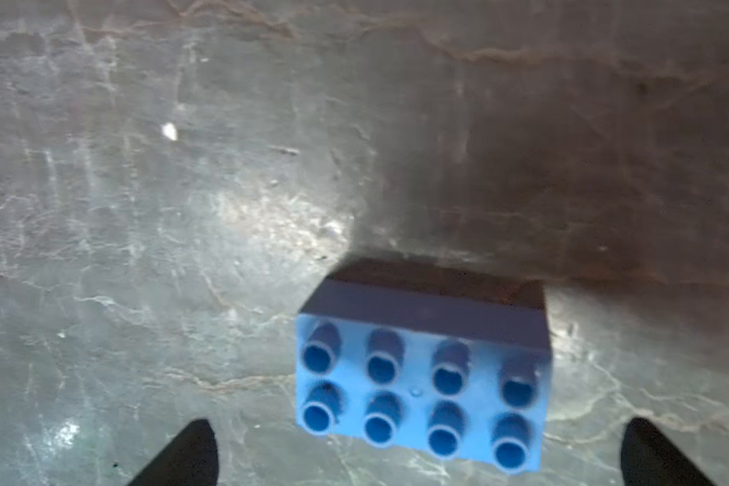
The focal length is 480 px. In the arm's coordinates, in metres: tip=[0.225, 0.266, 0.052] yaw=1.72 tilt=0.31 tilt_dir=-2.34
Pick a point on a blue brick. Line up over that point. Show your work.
Blue brick: pixel (425, 372)
Where the gripper would land: (438, 388)
Gap right in the picture ≈ -0.004 m
Gap up in the picture ≈ 0.002 m
Picture right, in the arm's axes = (cos(yaw), sin(yaw)) = (cos(1.72), sin(1.72)) = (-0.149, 0.989)
Picture up, in the arm's axes = (-sin(yaw), cos(yaw)) = (-0.989, -0.149)
Move = gap right × picture right + gap up × picture up = -0.004 × (-0.149, 0.989) + 0.002 × (-0.989, -0.149) = (-0.001, -0.004) m
New position = tip + move = (0.225, 0.266) + (-0.001, -0.004) = (0.224, 0.262) m
Length of the move = √((-0.001)² + (-0.004)²) = 0.004 m
Lined up before moving (within 0.02 m)? 0.004 < 0.02, so yes
